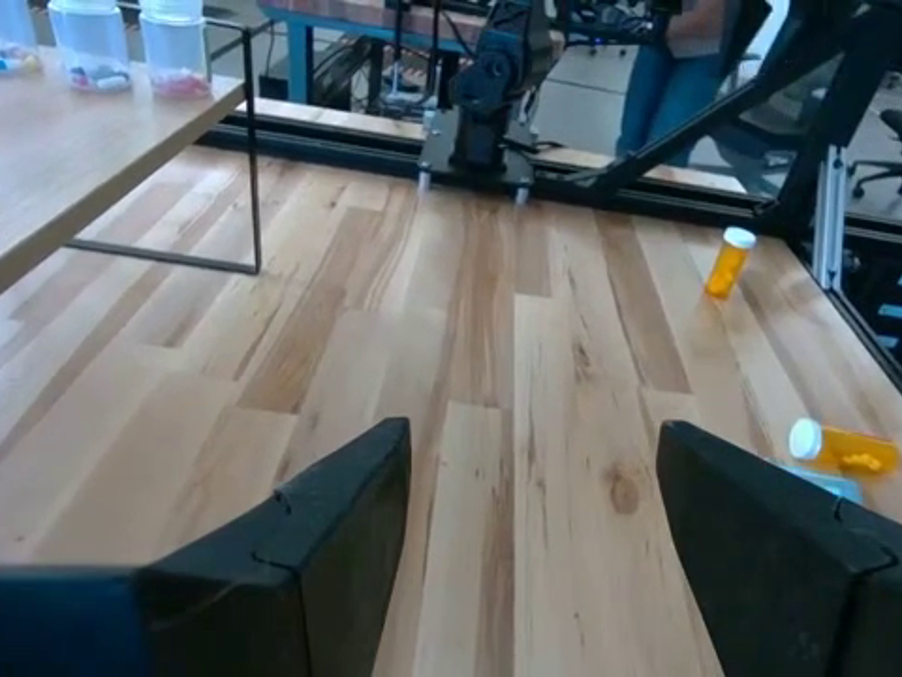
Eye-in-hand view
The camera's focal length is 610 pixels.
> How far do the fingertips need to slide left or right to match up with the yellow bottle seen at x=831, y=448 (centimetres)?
right by 20.9
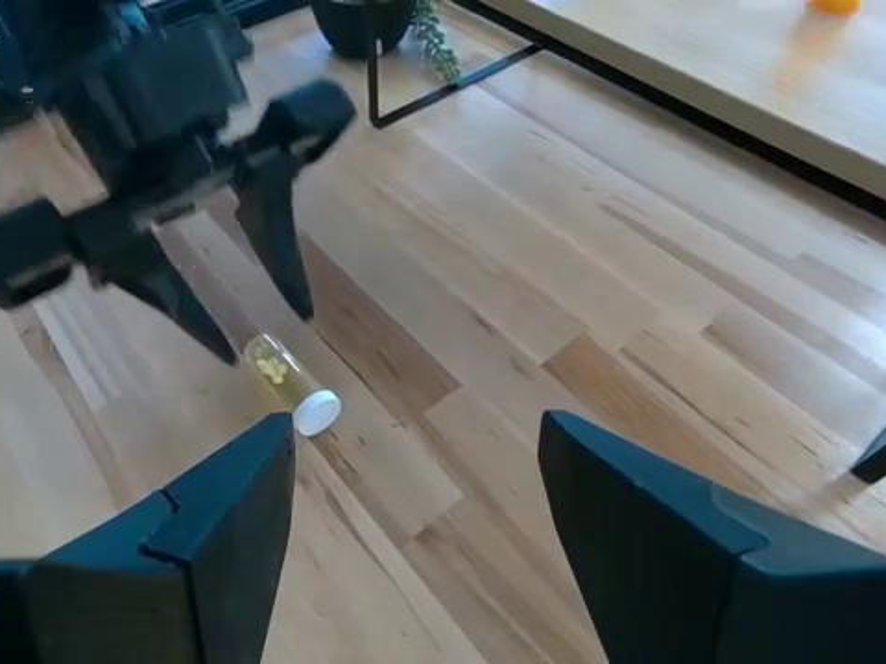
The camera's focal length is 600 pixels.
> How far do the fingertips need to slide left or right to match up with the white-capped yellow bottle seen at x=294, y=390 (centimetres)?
left by 5.4
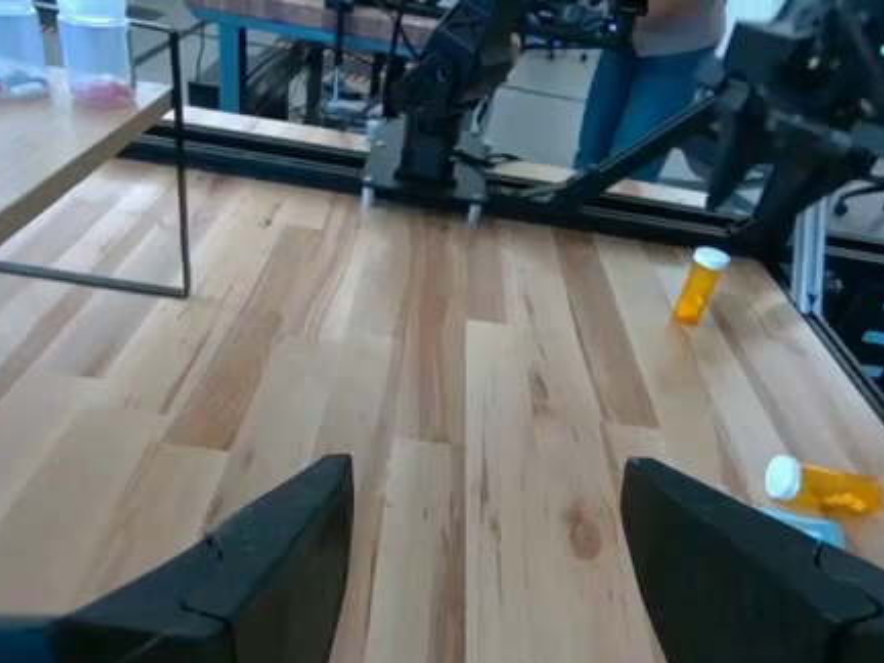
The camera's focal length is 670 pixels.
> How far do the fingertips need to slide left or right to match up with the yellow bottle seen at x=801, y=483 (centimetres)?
right by 20.1
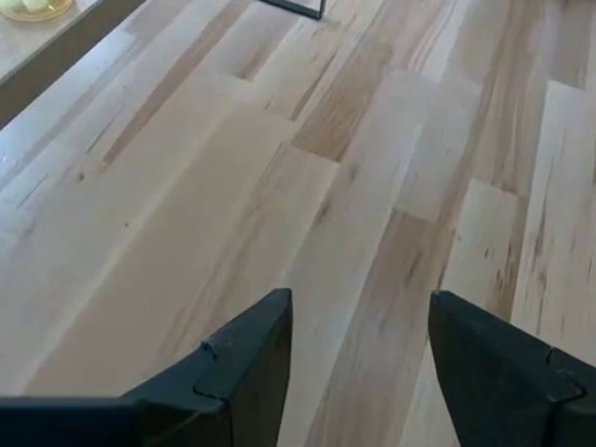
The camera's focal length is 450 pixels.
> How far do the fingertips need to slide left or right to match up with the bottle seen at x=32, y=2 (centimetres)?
left by 10.0
